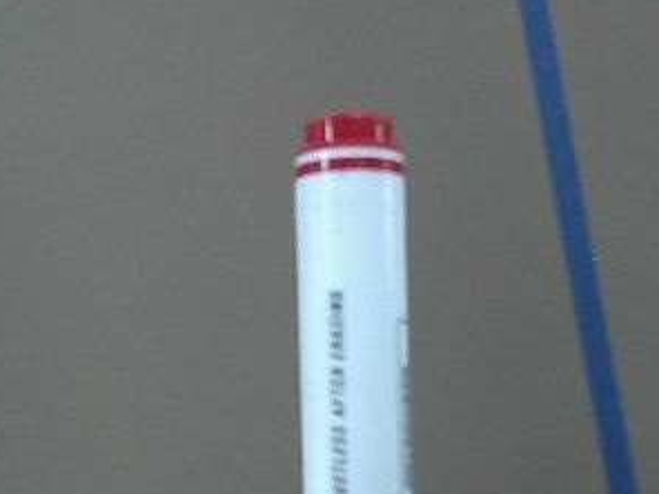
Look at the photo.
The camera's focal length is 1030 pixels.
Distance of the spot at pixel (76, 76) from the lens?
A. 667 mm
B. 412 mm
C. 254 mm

B. 412 mm

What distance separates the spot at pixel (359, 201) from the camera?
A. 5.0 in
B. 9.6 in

A. 5.0 in

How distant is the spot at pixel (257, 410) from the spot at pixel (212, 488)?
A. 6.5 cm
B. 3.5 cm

B. 3.5 cm

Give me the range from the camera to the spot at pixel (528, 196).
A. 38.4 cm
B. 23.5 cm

A. 38.4 cm

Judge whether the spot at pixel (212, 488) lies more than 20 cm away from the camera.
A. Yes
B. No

A. Yes

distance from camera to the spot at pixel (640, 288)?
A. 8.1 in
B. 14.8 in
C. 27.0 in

B. 14.8 in

